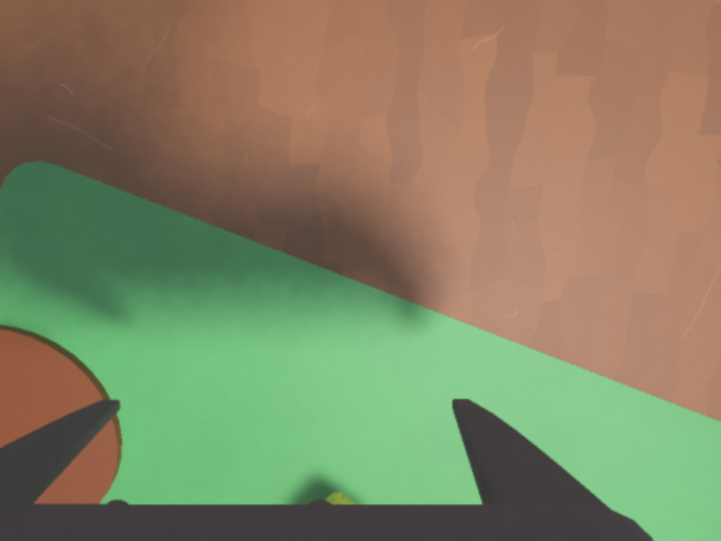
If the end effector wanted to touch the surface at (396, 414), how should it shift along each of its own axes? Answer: 36 millimetres to the right, 24 millimetres down, 40 millimetres forward
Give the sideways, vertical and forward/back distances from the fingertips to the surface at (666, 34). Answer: 120 millimetres to the right, 110 millimetres up, 38 millimetres forward
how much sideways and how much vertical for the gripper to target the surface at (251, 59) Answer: 14 millimetres to the left, 103 millimetres up
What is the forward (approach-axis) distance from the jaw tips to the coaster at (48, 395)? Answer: 36 millimetres
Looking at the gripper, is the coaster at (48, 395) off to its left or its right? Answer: Left
